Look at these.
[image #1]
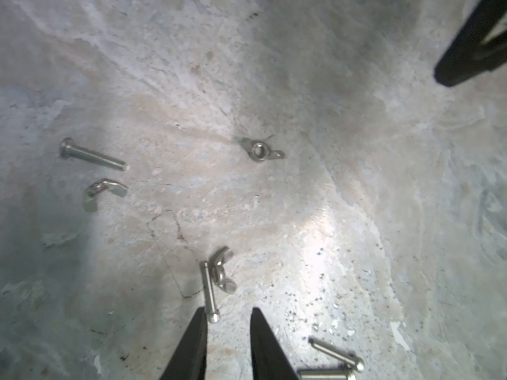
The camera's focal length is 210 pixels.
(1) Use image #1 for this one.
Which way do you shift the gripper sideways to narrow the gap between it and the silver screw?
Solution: Left.
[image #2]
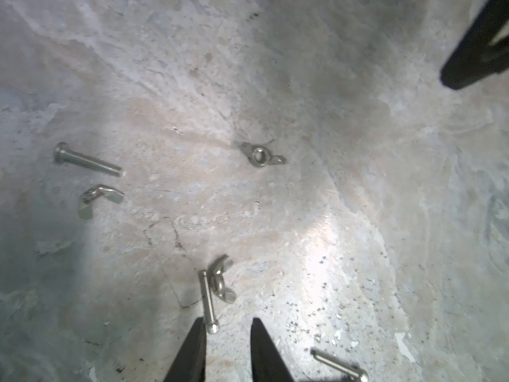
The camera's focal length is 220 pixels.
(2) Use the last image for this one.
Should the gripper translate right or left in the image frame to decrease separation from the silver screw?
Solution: Left.
